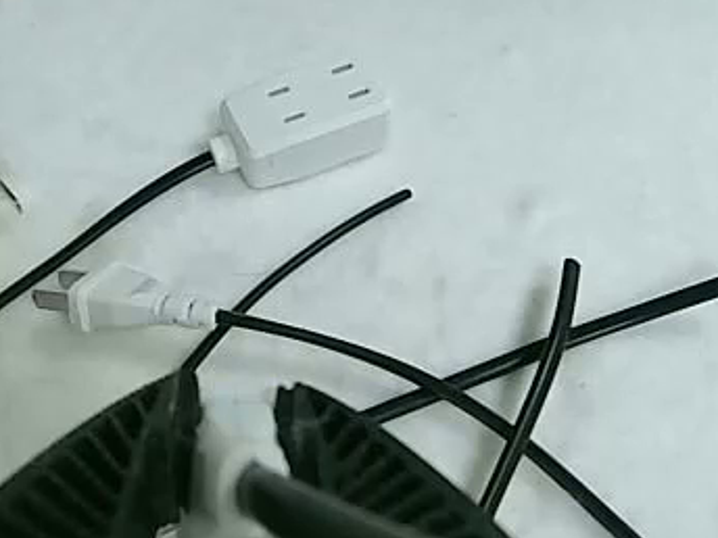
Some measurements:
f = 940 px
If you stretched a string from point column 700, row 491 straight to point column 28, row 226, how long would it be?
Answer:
Straight-line distance, point column 700, row 491 to point column 28, row 226: 20.1 centimeters.
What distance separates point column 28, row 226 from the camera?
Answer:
From where the picture was taken, point column 28, row 226 is about 28.1 centimeters away.
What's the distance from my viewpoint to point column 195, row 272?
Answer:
Point column 195, row 272 has a depth from the camera of 27.4 centimeters.
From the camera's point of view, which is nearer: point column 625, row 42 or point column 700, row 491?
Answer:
Looking at point column 625, row 42 and point column 700, row 491, the camera sits closer to point column 700, row 491.
